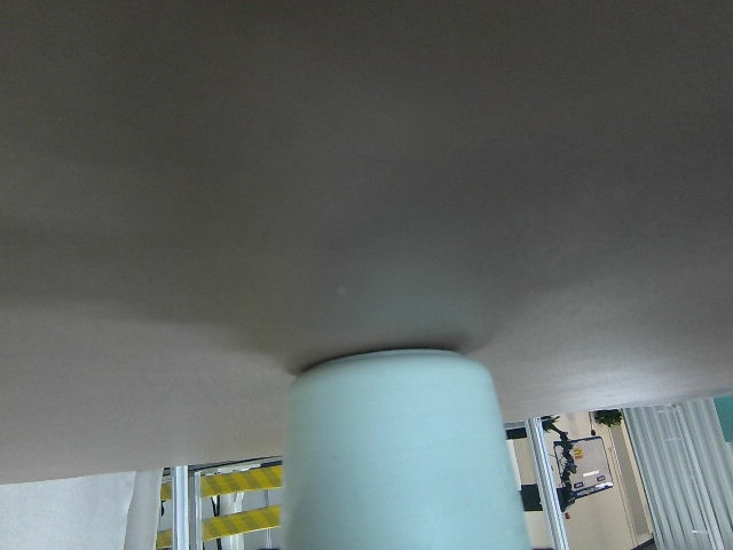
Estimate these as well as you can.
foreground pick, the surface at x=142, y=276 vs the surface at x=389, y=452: The surface at x=142, y=276
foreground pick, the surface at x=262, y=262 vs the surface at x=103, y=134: The surface at x=103, y=134
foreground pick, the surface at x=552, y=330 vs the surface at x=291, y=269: The surface at x=291, y=269
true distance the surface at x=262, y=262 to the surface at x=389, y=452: 51 millimetres
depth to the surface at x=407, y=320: 109 millimetres
